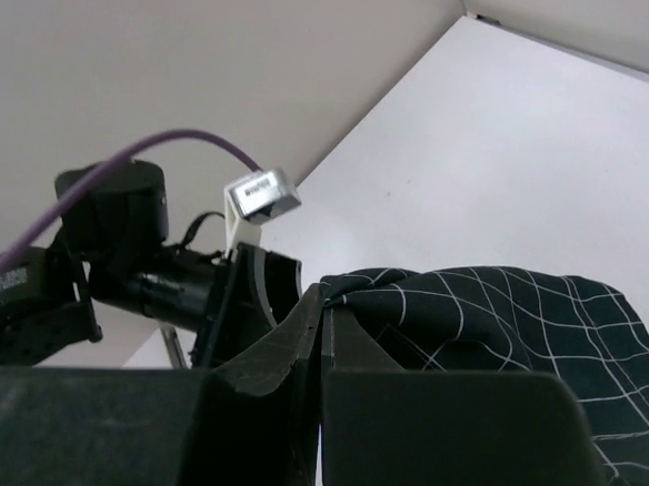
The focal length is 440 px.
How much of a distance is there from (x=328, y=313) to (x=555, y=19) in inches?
22.71

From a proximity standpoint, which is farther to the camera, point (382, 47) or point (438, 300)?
point (382, 47)

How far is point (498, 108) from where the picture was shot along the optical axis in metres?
0.551

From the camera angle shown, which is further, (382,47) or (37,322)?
(382,47)

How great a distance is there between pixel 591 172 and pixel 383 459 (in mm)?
512

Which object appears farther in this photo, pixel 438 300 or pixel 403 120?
pixel 403 120

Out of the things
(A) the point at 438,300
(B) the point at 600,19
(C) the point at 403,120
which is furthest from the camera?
(C) the point at 403,120

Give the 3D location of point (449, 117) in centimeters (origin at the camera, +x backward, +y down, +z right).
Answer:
(-59.4, -17.5, 17.3)

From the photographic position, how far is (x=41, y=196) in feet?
1.824

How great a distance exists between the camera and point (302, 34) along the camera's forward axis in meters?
0.587

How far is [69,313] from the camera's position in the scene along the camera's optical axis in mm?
303

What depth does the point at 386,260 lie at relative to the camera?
558 mm

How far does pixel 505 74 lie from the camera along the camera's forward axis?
568mm

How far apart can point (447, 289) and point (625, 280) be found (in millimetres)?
323

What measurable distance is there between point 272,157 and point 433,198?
26.3 centimetres

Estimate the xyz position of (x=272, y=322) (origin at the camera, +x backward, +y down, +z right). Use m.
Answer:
(-0.292, 0.053, -0.034)

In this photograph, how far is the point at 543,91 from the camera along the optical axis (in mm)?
522

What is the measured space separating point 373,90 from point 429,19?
135mm

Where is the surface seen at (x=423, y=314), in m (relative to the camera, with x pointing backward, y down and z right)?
(-0.147, 0.024, 0.034)

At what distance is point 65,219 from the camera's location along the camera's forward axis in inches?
11.58

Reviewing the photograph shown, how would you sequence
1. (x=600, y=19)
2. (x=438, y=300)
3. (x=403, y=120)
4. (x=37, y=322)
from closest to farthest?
(x=438, y=300), (x=37, y=322), (x=600, y=19), (x=403, y=120)

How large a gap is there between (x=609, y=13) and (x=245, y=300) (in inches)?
18.76

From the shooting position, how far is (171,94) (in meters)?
0.556
